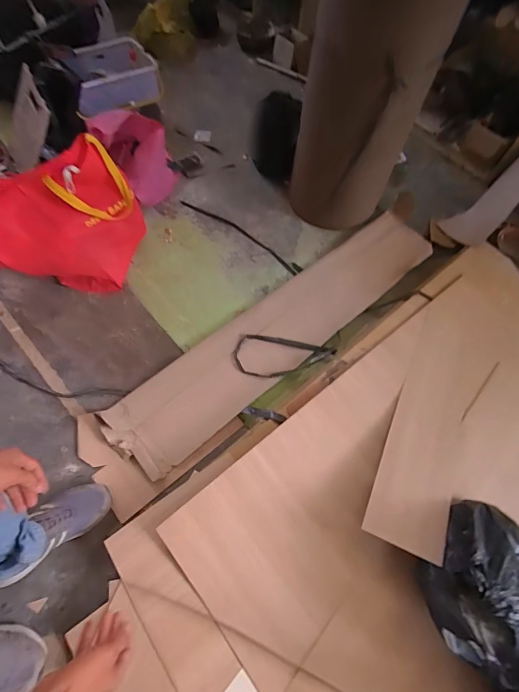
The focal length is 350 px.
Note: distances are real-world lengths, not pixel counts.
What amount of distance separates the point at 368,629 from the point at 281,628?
0.595ft

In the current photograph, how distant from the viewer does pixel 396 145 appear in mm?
1185

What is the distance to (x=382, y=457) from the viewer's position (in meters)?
0.874

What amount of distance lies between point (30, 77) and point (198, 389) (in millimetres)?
1240

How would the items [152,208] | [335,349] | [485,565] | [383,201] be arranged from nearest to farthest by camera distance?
[485,565] < [335,349] < [152,208] < [383,201]

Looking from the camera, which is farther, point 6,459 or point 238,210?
point 238,210

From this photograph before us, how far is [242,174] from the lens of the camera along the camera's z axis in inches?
60.69

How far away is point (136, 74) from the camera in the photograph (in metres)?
1.436

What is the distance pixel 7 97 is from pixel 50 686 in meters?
2.258

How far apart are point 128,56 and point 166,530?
182.9 cm

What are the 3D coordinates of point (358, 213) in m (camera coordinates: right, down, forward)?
(0.389, -0.521, 1.397)

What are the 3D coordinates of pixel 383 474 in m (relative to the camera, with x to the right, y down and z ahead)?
(0.297, 0.306, 0.847)

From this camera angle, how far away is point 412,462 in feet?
2.867

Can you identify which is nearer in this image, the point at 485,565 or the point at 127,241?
the point at 485,565

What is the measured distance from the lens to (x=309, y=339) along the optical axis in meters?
1.118

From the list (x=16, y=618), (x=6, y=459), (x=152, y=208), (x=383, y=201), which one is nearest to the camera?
(x=6, y=459)

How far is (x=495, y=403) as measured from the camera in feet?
3.426

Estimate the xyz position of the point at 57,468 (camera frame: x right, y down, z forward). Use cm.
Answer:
(-51.6, 31.4, 90.8)

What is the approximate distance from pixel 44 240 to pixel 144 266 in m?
0.302

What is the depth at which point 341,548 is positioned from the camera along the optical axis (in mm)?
789

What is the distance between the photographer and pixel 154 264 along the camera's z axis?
1.230 metres

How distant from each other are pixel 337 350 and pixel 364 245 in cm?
49.0

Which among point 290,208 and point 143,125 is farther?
point 290,208
